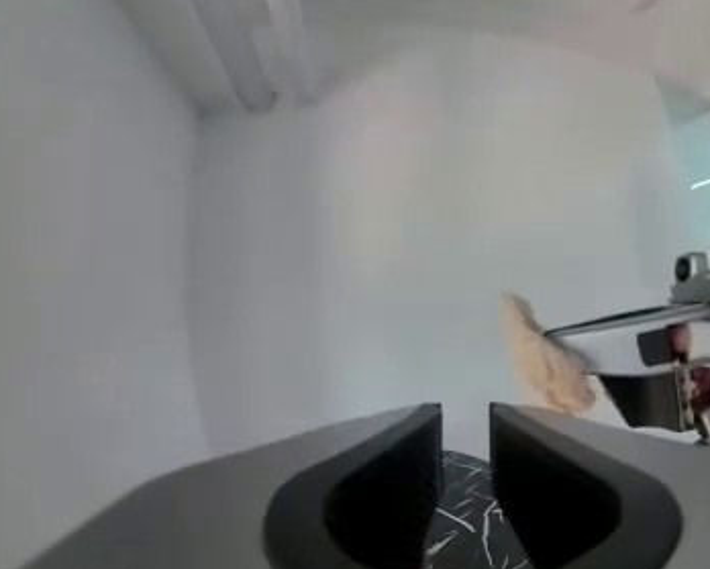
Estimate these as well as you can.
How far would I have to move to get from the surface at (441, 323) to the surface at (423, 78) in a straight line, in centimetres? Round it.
104

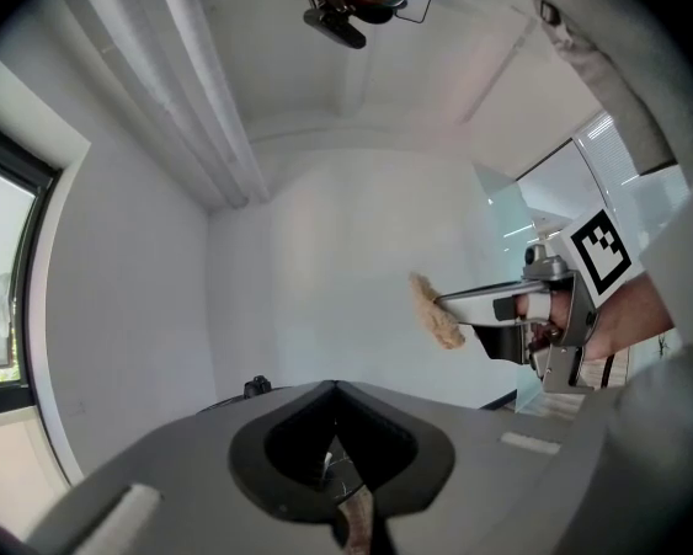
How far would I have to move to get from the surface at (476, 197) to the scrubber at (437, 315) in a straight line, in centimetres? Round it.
183

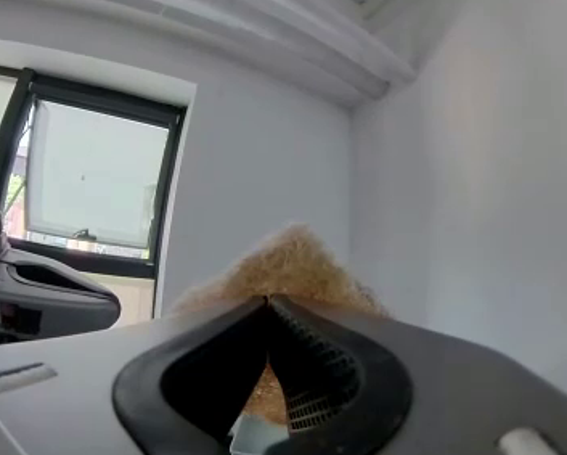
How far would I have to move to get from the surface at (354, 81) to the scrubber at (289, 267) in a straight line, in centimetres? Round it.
136

